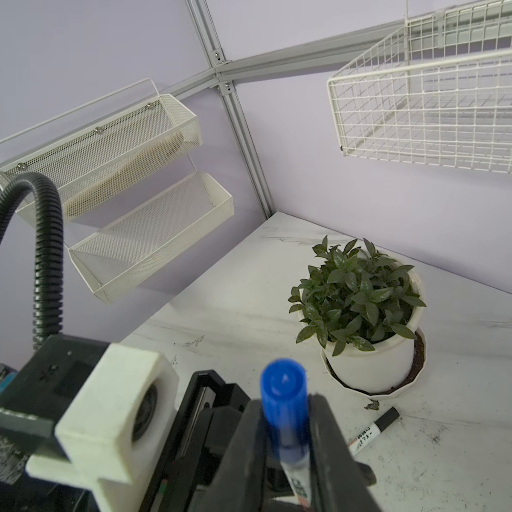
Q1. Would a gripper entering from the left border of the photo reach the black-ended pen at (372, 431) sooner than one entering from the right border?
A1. no

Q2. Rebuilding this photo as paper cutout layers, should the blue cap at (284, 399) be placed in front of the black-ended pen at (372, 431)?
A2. yes

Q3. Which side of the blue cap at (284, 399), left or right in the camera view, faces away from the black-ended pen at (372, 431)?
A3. left

